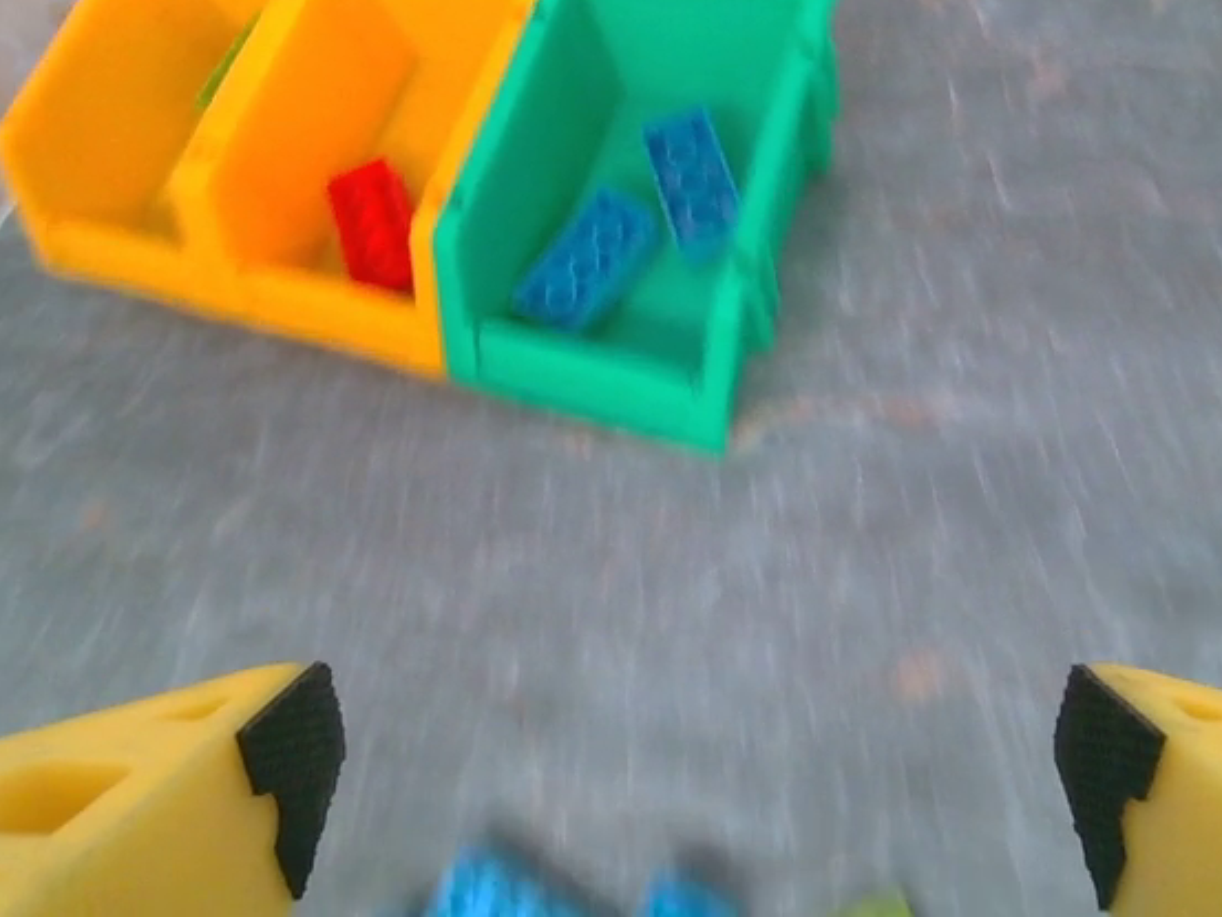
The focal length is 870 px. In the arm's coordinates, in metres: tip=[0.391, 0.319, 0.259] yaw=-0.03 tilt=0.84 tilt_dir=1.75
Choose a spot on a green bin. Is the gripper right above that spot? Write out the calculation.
Green bin: pixel (641, 188)
Where the gripper would land: (848, 708)
Gap right in the picture ≈ -0.079 m
Gap up in the picture ≈ 0.227 m
Picture right, in the arm's axes = (cos(yaw), sin(yaw)) = (cos(-0.03), sin(-0.03)) = (1.000, -0.030)
Picture up, in the arm's axes = (-sin(yaw), cos(yaw)) = (0.030, 1.000)
Move = gap right × picture right + gap up × picture up = -0.079 × (1.000, -0.030) + 0.227 × (0.030, 1.000) = (-0.072, 0.229) m
Goal = tip + move = (0.391, 0.319) + (-0.072, 0.229) = (0.319, 0.548) m
Distance to move = √((-0.072)² + 0.229²) = 0.240 m
Lined up (within 0.02 m)? 0.240 ≥ 0.02, so no
